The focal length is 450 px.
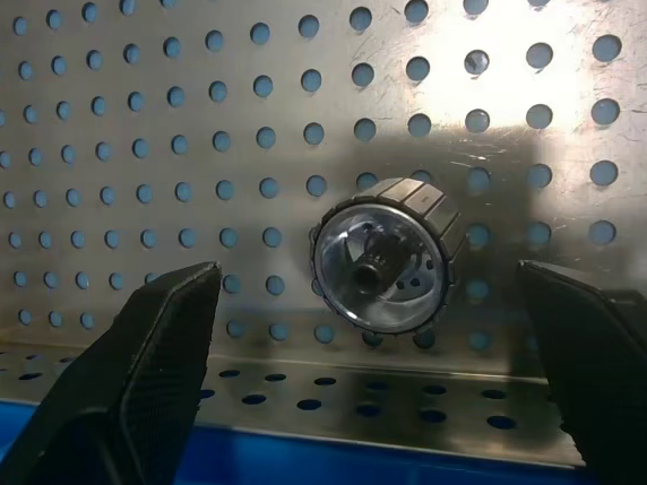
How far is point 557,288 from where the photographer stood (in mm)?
89

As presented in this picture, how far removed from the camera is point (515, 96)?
0.12m

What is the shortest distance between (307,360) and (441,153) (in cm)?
7.6

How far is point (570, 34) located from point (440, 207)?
2.15 inches

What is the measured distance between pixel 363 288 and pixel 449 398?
0.135 feet

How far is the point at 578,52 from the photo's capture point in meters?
0.11

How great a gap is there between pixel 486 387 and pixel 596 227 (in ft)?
0.17

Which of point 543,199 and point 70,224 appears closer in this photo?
point 543,199

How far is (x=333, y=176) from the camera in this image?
13.2 centimetres

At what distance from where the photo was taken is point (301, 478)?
0.09 metres

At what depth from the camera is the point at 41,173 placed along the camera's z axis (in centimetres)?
16.2

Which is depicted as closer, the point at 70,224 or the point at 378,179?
the point at 378,179

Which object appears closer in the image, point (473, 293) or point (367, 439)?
point (367, 439)

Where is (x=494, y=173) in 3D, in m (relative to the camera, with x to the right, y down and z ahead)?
(0.047, -0.019, 0.120)

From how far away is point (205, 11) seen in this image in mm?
135

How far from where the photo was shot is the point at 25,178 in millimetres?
164

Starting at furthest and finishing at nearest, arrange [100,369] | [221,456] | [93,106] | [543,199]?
[93,106], [543,199], [221,456], [100,369]

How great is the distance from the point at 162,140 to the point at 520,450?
0.437ft

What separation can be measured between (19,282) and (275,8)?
0.469ft

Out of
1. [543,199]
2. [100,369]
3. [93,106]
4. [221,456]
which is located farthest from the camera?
[93,106]

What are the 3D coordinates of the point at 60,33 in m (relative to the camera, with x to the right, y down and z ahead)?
(-0.091, -0.073, 0.150)

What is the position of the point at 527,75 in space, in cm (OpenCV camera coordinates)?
(5.4, -4.4, 11.4)

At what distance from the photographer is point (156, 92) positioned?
0.470 feet
